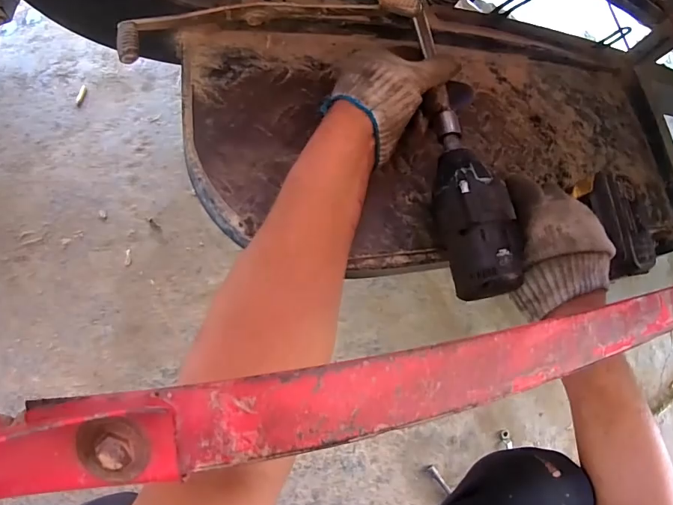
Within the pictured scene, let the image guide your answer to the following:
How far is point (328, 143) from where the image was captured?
0.340 m

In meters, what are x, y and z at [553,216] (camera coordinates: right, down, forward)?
(0.180, -0.031, 0.354)

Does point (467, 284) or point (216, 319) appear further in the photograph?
point (467, 284)

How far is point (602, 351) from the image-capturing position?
20.2cm

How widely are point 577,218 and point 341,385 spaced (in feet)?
0.988

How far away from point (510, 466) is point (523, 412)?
473 millimetres

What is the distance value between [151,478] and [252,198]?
290mm

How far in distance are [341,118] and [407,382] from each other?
9.60 inches

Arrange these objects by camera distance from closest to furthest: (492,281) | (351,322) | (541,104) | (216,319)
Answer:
(216,319)
(492,281)
(541,104)
(351,322)

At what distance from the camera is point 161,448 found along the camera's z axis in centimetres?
12.1

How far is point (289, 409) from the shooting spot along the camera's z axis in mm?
140

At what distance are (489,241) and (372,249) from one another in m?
0.104

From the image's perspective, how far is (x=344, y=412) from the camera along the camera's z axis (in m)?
0.147

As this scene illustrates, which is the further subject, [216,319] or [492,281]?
[492,281]

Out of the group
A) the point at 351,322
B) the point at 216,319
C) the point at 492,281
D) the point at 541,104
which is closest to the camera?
the point at 216,319

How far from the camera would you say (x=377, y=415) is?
15.2 centimetres

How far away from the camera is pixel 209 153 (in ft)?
1.261

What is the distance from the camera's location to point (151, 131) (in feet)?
2.205

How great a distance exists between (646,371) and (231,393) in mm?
1133

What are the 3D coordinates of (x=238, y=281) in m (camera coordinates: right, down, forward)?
(-0.065, 0.019, 0.302)

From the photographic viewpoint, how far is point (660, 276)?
3.216ft

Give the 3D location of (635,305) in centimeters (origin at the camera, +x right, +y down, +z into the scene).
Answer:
(17.1, 2.9, 22.2)
